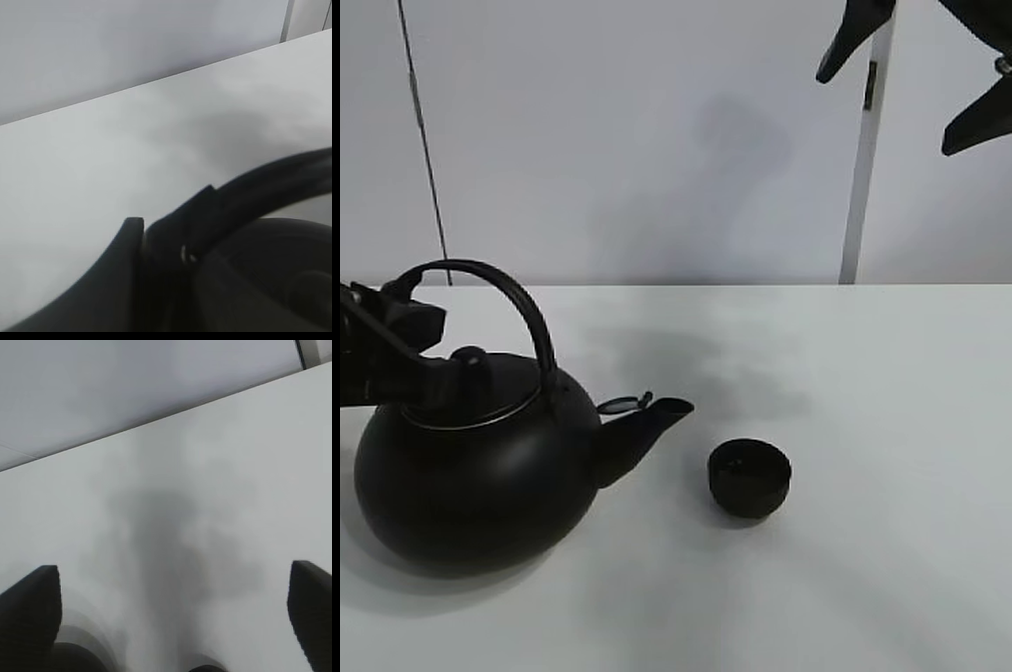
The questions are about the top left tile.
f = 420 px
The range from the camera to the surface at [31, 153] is 39.4 cm.
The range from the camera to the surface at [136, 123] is 42.6 cm.
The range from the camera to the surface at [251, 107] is 44.1 cm.
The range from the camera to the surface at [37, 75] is 42.3 cm.
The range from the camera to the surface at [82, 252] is 30.8 cm.
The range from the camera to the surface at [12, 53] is 39.6 cm.
